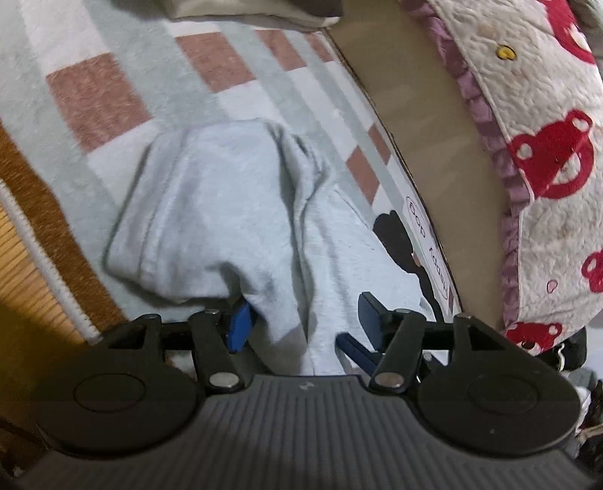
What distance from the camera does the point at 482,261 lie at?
619 millimetres

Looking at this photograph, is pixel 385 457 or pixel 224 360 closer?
pixel 385 457

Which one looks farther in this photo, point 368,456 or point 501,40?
point 501,40

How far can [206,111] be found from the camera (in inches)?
7.78

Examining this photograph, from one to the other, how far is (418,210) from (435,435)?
557 mm

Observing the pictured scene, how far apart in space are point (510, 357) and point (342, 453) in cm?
5.7

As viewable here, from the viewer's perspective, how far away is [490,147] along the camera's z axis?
1.530 ft

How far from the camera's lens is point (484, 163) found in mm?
493

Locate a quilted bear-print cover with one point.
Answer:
[543, 124]

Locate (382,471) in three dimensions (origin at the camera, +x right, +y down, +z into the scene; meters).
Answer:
(0.014, 0.042, 0.036)

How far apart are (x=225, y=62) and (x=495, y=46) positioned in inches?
19.17

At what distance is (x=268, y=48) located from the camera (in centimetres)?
28.3

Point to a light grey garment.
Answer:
[226,211]

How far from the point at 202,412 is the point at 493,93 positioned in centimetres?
61.0

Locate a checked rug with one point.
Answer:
[98,94]

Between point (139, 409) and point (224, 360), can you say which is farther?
point (224, 360)

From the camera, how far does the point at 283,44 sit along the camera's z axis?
0.315 meters

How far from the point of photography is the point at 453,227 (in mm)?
613

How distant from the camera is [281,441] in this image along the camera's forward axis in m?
0.045

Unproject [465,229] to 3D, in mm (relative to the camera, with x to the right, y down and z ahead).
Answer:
(380, -22, 600)
